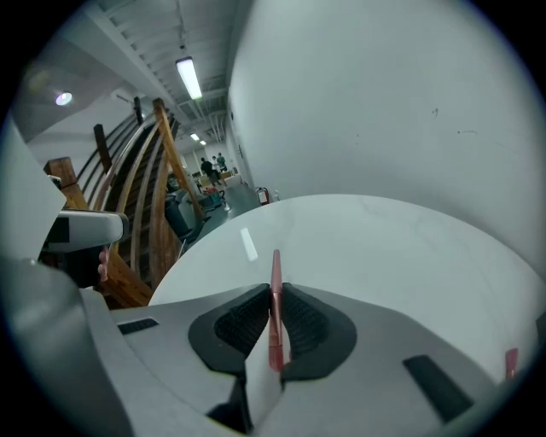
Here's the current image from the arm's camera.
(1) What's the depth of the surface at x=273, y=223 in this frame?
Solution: Approx. 0.287m.
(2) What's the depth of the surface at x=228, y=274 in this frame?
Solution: Approx. 0.189m.
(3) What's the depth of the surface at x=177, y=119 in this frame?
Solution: Approx. 2.353m.
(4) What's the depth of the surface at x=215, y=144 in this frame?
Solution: Approx. 3.991m.
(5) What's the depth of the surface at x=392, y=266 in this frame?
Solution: Approx. 0.134m.
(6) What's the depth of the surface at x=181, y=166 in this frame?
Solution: Approx. 1.939m.
